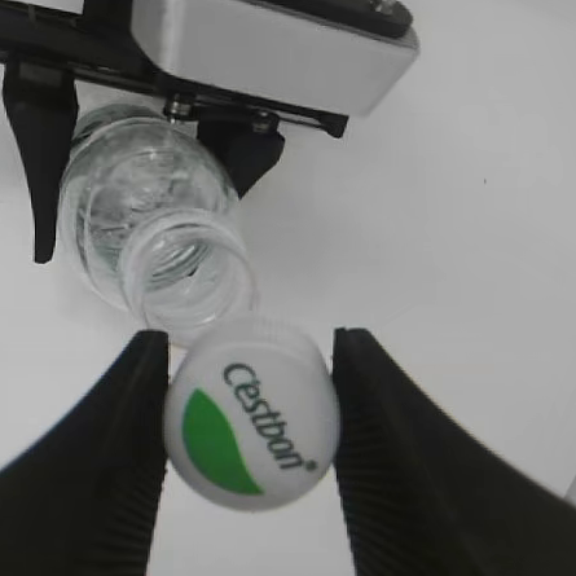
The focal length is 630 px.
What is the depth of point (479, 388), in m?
0.408
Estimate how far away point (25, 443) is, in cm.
32.7
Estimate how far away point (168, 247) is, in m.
0.169
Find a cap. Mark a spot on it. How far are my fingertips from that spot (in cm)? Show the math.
Where the fingertips would meet: pixel (253, 380), depth ≈ 12.1 cm
Cap: pixel (254, 413), depth ≈ 10.3 cm
Ahead = object depth − fingertip depth = 10.3 − 12.1 = -1.8 cm
Right of the fingertips ≈ 0.0 cm
Down from the fingertips ≈ 0.2 cm
Total distance = √(ahead² + right² + down²) = √((-1.8)² + 0.0² + 0.2²) = 1.8 cm
